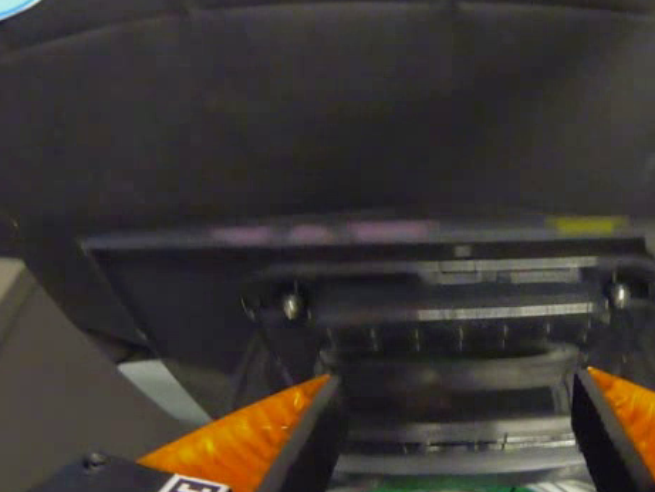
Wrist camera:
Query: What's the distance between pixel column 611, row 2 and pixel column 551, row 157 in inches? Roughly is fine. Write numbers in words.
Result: Ten inches
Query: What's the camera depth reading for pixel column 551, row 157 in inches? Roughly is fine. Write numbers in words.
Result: Twenty-three inches
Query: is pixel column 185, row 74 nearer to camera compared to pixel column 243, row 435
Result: No
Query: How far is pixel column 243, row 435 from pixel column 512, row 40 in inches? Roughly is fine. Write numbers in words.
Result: Twenty-two inches
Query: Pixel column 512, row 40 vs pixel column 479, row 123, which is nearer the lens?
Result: Pixel column 512, row 40
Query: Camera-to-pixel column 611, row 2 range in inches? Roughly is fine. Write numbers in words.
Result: Sixteen inches
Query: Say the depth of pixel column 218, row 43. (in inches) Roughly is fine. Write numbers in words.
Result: Twenty inches
